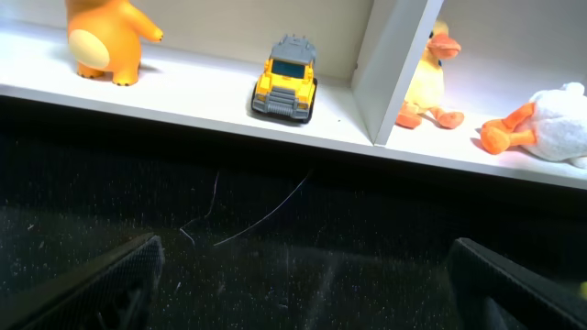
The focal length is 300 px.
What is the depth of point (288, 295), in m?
0.248
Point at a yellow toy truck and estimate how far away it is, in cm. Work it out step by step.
Pixel: (286, 78)
Opposite edges: (264, 71), (315, 83)
Apparent span = √((315 - 264)² + (83 - 71)²) = 52 px
Real span ≈ 5.3 cm
Distance = focal length × real span / apparent span = 300 × 5.3 / 52 = 30.6 cm
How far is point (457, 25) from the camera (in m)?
0.372
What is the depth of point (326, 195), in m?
0.369
